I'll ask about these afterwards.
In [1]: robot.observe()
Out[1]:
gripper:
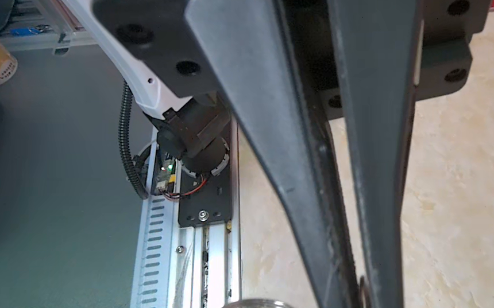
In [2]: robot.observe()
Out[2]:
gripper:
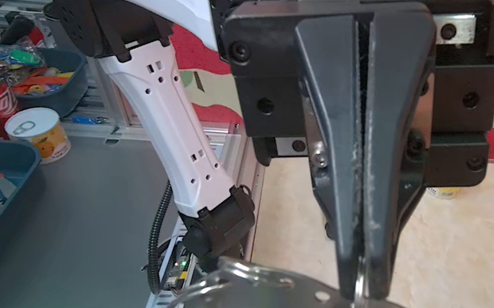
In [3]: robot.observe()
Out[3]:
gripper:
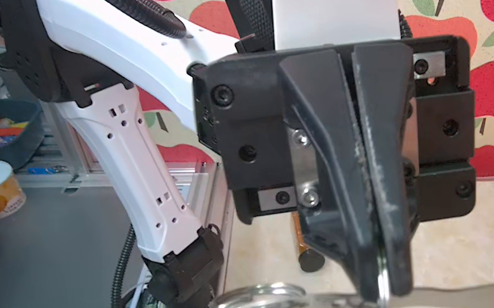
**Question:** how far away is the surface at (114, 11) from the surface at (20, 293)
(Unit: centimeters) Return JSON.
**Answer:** {"value_cm": 50.8}

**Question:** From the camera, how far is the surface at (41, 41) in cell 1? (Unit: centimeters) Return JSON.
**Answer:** {"value_cm": 83.1}

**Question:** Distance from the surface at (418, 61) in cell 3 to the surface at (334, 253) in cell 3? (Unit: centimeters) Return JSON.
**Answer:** {"value_cm": 8.0}

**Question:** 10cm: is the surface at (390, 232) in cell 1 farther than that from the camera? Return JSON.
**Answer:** {"value": false}

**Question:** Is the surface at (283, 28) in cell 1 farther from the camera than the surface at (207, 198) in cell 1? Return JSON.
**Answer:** {"value": false}

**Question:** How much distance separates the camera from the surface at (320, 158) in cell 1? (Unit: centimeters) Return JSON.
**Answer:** {"value_cm": 7.6}

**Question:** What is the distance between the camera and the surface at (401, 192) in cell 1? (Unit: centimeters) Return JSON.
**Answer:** {"value_cm": 7.2}

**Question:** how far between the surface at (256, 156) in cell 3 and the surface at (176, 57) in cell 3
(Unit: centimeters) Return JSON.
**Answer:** {"value_cm": 16.1}

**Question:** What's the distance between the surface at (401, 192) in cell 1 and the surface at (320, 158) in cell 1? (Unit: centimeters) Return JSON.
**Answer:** {"value_cm": 1.7}

